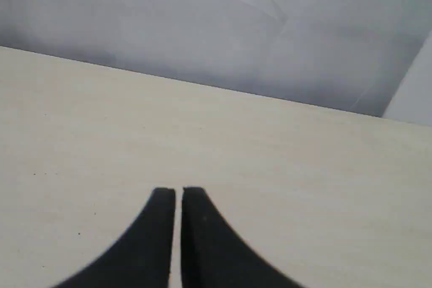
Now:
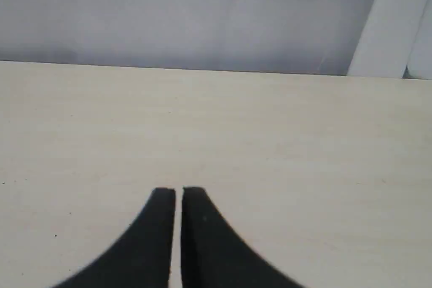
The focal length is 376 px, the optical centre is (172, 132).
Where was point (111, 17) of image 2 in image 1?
[155, 27]
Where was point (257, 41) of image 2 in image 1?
[295, 71]
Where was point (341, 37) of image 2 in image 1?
[381, 78]
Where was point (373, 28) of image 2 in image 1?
[416, 74]
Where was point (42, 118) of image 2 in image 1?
[77, 115]
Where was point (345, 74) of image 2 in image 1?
[381, 115]
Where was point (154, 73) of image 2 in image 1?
[188, 87]
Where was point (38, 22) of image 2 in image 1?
[84, 23]
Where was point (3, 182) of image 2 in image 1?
[34, 173]
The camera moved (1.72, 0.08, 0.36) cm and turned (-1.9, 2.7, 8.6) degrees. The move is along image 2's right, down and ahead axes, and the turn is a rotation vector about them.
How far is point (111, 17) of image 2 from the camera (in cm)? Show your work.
Same point in image 1: (155, 27)
Lens distortion: small
Without the rotation = (155, 27) rotated by (1.9, -2.7, -8.6) degrees = (120, 18)
Parallax in x = 120 - 111 = 9 px, too small to triangulate
Estimated depth: about 67.4 cm
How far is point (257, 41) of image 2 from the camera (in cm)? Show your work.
Same point in image 1: (295, 71)
Lens distortion: small
Without the rotation = (295, 71) rotated by (1.9, -2.7, -8.6) degrees = (265, 43)
Parallax in x = 265 - 257 = 8 px, too small to triangulate
Estimated depth: about 69.4 cm
